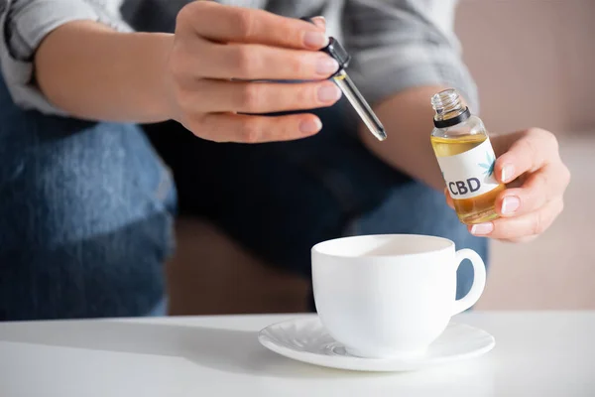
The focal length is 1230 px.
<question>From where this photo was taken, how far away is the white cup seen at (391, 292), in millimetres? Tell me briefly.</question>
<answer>The white cup seen at (391, 292) lies at roughly 701 millimetres from the camera.</answer>
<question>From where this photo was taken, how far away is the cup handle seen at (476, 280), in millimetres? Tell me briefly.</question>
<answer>The cup handle seen at (476, 280) lies at roughly 755 millimetres from the camera.</answer>
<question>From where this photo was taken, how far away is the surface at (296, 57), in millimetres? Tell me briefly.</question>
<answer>The surface at (296, 57) lies at roughly 759 millimetres from the camera.</answer>
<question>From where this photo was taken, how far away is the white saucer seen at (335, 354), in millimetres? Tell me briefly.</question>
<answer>The white saucer seen at (335, 354) lies at roughly 735 millimetres from the camera.</answer>
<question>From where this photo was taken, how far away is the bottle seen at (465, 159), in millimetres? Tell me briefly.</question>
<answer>The bottle seen at (465, 159) lies at roughly 771 millimetres from the camera.</answer>
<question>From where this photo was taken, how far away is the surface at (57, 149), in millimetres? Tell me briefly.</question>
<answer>The surface at (57, 149) lies at roughly 1039 millimetres from the camera.</answer>
